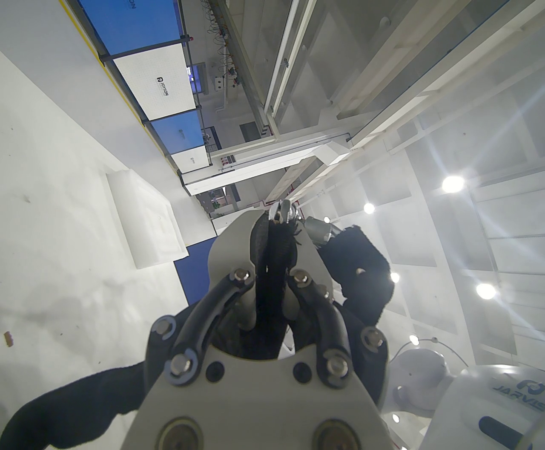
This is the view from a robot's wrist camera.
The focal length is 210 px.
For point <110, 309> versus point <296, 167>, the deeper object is point <296, 167>.
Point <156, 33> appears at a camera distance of 255 cm.
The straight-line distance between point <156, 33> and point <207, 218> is 531 cm.
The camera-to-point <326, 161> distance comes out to 511 cm.
